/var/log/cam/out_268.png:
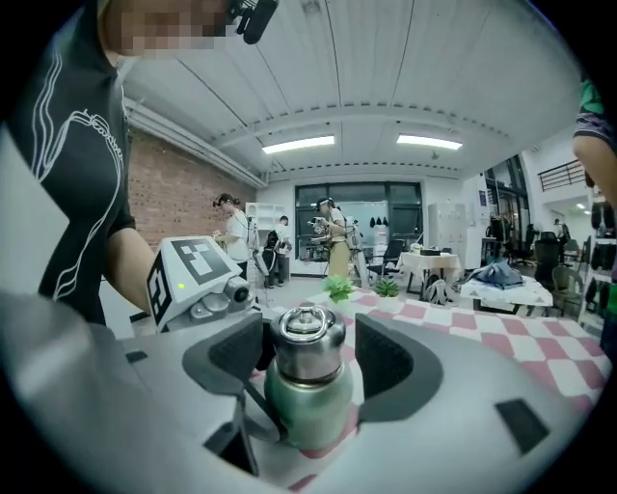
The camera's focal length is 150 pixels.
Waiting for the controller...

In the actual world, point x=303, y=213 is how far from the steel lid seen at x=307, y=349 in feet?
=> 14
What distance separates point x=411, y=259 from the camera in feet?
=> 7
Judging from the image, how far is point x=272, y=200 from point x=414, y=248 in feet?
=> 12
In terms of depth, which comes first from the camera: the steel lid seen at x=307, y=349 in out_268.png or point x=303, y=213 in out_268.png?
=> steel lid seen at x=307, y=349 in out_268.png
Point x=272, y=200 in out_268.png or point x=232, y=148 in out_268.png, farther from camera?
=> point x=272, y=200 in out_268.png
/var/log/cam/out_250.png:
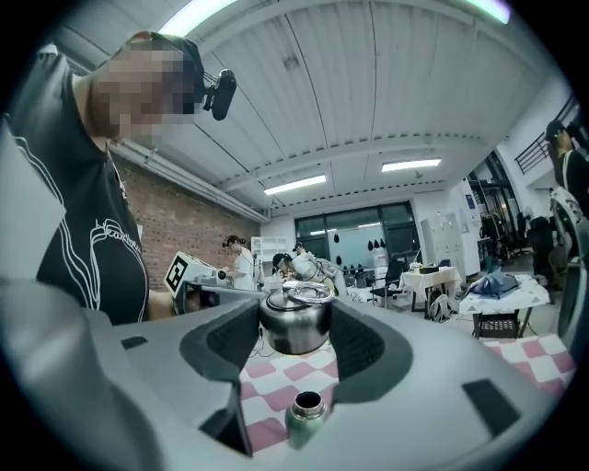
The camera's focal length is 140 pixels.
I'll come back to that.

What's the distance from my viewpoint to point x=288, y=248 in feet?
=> 13
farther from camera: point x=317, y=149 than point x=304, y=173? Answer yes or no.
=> no
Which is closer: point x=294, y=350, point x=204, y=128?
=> point x=294, y=350
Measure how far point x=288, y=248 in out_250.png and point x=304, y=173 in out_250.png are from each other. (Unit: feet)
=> 7
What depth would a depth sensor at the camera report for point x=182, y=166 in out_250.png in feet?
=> 7
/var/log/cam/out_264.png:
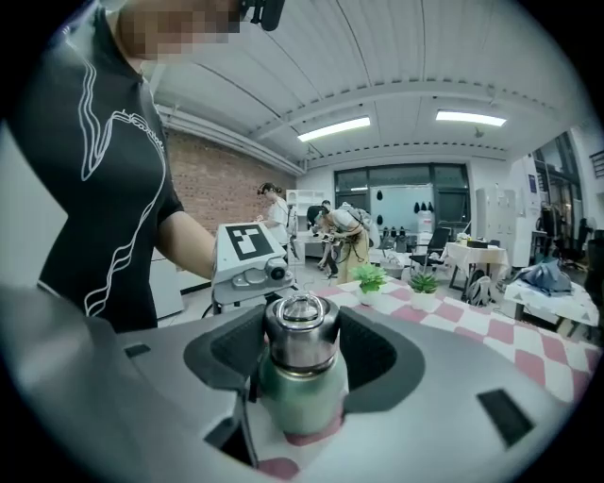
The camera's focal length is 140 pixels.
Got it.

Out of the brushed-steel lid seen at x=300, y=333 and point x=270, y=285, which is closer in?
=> brushed-steel lid seen at x=300, y=333
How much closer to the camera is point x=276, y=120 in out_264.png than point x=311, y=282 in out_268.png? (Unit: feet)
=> 4
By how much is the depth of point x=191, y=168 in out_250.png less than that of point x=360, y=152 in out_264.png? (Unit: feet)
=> 3
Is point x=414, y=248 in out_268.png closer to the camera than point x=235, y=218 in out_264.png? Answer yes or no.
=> yes
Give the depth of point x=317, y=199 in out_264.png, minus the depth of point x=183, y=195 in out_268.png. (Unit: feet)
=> 6
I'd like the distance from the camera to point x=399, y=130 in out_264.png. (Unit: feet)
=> 7
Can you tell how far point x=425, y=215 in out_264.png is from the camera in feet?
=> 8
